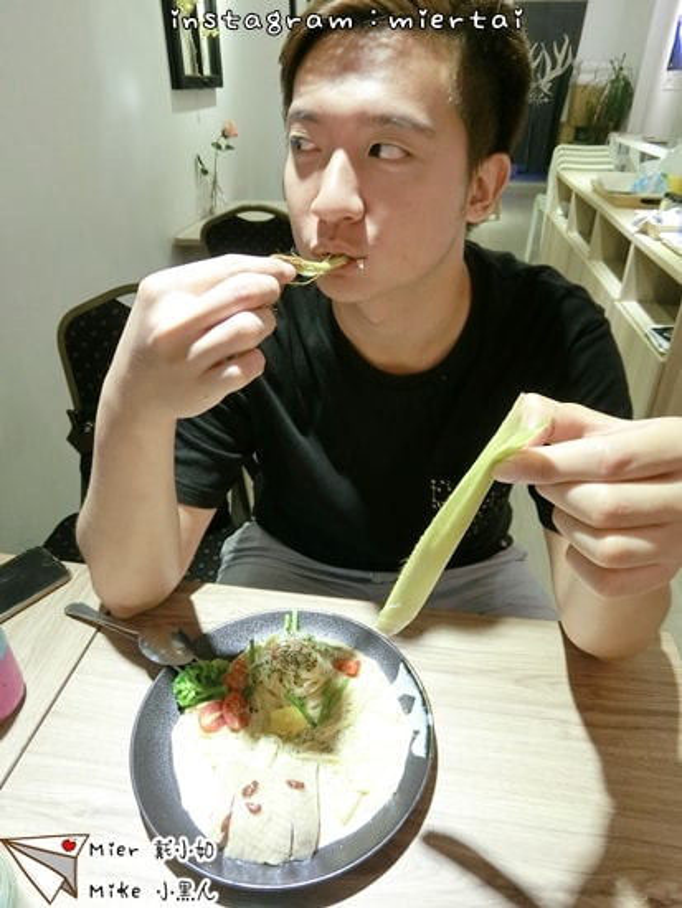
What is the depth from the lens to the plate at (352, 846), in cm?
48.5
